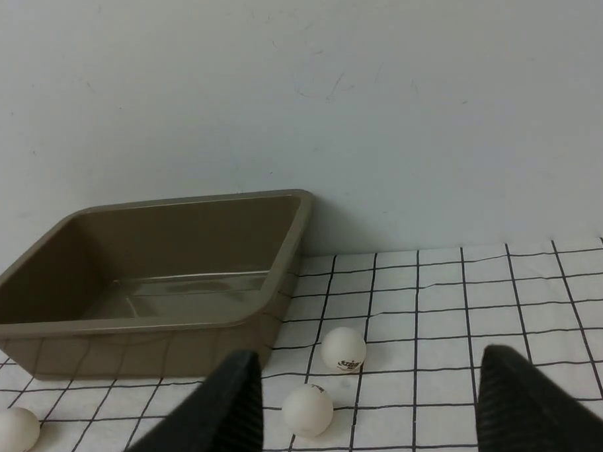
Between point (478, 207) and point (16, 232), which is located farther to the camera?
point (16, 232)

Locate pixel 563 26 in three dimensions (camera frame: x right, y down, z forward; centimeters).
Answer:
(23.5, -17.9, 52.6)

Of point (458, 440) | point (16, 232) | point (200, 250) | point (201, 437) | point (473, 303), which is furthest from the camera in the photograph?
point (16, 232)

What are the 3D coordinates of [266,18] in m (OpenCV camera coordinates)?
(-0.033, -0.199, 0.584)

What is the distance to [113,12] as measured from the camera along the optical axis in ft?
2.023

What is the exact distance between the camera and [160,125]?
2.215 feet

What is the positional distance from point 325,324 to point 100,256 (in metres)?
0.313

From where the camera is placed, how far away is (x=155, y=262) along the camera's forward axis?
0.744 metres

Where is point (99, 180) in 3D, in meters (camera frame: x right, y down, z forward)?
(-0.237, -0.053, 0.732)

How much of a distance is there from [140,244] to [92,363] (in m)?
0.184

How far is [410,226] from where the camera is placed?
0.673 metres

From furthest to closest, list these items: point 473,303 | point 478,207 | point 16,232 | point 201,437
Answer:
point 16,232
point 478,207
point 473,303
point 201,437

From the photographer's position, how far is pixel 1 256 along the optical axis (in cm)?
83.2

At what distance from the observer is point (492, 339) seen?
528 millimetres

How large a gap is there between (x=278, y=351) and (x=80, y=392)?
0.646 ft

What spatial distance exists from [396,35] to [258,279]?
1.031 ft

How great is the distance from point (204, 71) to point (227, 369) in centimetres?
56.1

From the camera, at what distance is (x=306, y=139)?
2.111 ft

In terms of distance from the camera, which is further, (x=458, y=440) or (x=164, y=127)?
(x=164, y=127)

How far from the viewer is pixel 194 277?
0.741 m

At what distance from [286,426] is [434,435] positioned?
123 mm

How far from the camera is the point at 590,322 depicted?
51.9cm

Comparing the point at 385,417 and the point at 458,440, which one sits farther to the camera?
the point at 385,417
